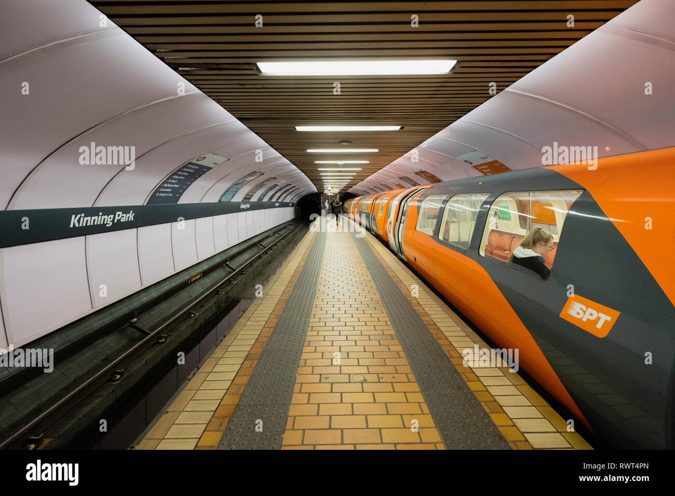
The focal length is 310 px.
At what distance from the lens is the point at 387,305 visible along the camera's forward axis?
531cm

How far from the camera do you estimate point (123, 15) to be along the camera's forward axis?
2.44m

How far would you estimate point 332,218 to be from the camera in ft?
127

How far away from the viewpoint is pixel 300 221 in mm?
35719

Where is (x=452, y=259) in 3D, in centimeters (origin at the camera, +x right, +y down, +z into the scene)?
(180, 18, 477)

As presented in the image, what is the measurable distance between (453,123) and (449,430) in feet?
21.6

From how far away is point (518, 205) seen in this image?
3584mm

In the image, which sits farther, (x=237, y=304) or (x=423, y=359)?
(x=237, y=304)

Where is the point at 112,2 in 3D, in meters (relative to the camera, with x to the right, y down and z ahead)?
(-1.68, -1.84, 2.28)

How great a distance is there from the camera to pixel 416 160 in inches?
444

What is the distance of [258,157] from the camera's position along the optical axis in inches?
366

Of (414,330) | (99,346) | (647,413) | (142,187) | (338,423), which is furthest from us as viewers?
(142,187)

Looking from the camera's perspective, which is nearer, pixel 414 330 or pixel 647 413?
pixel 647 413

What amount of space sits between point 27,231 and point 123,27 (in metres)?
3.32

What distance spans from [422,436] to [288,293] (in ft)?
13.1

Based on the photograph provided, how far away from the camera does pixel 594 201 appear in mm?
2205

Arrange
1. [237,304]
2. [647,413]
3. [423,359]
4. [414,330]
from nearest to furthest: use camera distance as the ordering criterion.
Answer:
[647,413] < [423,359] < [414,330] < [237,304]

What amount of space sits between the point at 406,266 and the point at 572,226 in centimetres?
645

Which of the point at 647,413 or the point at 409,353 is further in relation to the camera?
the point at 409,353

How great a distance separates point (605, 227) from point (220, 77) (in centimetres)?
407

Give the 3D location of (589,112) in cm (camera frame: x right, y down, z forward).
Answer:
(403, -217, 489)

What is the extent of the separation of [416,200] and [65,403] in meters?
7.53

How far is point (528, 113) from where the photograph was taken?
5625 mm
